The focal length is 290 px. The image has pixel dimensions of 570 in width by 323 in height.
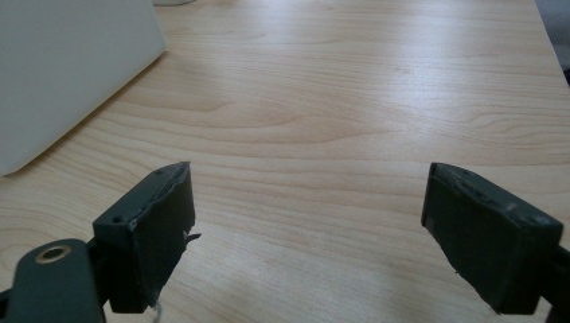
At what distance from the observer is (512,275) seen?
0.201ft

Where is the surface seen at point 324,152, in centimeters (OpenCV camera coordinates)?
(2.2, -0.5, 15.9)

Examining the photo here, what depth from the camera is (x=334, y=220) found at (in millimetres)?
132

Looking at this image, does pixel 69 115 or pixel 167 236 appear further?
pixel 69 115

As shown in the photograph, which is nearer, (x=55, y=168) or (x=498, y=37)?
(x=55, y=168)

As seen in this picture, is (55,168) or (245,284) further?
(55,168)

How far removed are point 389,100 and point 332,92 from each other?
36mm

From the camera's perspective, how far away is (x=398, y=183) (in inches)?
5.55

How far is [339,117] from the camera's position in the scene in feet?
0.580

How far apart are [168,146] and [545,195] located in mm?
192

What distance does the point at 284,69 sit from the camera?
0.716ft

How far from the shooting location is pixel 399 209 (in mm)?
132

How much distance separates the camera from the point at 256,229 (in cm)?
13.2

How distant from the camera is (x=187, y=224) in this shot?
8.8 centimetres

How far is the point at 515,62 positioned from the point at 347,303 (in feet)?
0.656

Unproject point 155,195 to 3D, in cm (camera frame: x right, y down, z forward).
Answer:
(-3.2, 0.9, 7.2)

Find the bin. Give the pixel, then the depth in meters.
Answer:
[69, 74], 0.180 meters
